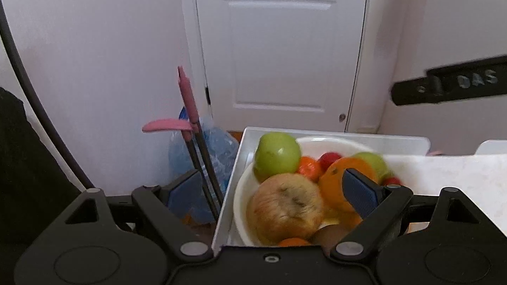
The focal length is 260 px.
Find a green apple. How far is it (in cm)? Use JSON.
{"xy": [278, 156], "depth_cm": 26.8}
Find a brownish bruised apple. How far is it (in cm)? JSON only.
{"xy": [285, 207], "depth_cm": 22.1}
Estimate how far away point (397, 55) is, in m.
1.150
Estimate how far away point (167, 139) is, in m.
1.080
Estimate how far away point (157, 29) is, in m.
0.915
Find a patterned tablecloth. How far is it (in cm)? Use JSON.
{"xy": [470, 186], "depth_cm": 30.1}
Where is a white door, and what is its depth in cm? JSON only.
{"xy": [279, 10], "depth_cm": 108.8}
